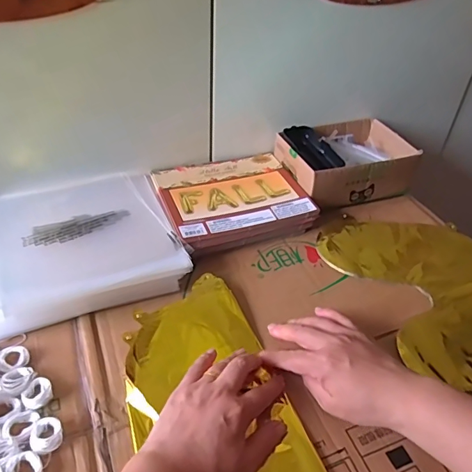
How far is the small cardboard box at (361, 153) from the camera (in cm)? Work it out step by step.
Opposite edges: (291, 172), (422, 151)
True size ≈ 20.8 cm
Size in pixels = √((422 - 291)² + (172 - 151)²) = 133 px
Focal length ≈ 440 px
Distance = focal length × true size / size in pixels = 440 × 20.8 / 133 = 68.8 cm
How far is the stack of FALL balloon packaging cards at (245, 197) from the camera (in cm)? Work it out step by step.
Opposite edges: (167, 215), (300, 186)
True size ≈ 19.4 cm
Size in pixels = √((300 - 167)² + (215 - 186)²) = 136 px
Distance = focal length × true size / size in pixels = 440 × 19.4 / 136 = 62.8 cm
